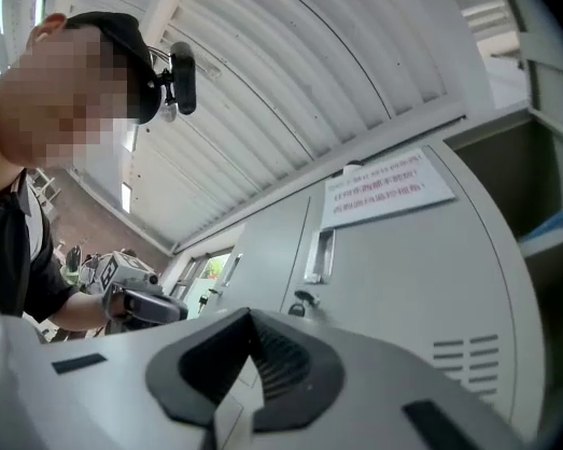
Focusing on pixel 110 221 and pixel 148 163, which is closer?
pixel 148 163

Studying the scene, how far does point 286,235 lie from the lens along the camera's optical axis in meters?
0.39

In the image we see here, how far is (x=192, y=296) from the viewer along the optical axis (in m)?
2.30

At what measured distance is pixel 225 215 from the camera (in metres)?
2.30

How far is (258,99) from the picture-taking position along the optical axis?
1144mm

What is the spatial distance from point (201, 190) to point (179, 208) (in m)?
0.90

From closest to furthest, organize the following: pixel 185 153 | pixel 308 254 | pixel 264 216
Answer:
pixel 308 254 → pixel 264 216 → pixel 185 153

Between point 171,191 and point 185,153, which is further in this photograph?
point 171,191

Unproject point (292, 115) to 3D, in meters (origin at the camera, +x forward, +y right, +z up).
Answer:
(1.212, 0.109, 0.890)

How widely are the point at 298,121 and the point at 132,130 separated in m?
1.59

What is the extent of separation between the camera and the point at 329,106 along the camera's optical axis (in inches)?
43.28

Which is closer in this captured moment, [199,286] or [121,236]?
[199,286]

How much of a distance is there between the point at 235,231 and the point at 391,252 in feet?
6.77

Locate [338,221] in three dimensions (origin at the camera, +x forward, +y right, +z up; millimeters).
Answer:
(280, 99, 7)

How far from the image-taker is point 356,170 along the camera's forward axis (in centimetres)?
34.9

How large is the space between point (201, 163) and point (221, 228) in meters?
1.01

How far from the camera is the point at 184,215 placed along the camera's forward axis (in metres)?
2.75

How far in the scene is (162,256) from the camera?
12.258 feet

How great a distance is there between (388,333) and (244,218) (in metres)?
1.98

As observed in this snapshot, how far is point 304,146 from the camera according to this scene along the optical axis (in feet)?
4.56

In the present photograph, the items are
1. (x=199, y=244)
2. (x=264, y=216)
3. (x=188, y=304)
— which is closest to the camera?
(x=264, y=216)

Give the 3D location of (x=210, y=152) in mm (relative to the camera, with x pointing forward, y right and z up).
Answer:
(1612, -761, 815)

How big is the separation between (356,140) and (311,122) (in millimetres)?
383
